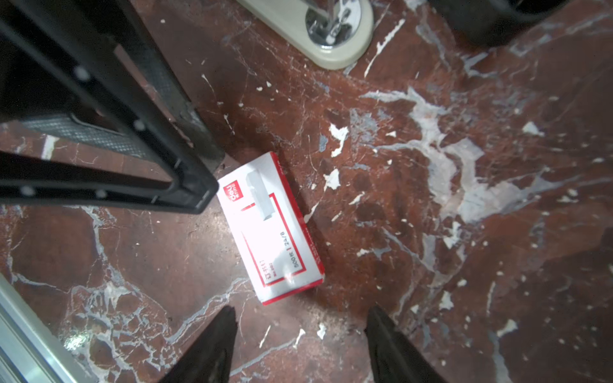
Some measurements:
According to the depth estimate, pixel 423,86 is 11 centimetres from the camera.
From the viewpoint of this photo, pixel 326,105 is 12 centimetres away.
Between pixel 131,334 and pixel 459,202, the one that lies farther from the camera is pixel 131,334.
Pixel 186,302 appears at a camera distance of 14 centimetres.
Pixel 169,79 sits 9 centimetres from the camera.
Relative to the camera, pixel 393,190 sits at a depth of 12 centimetres.
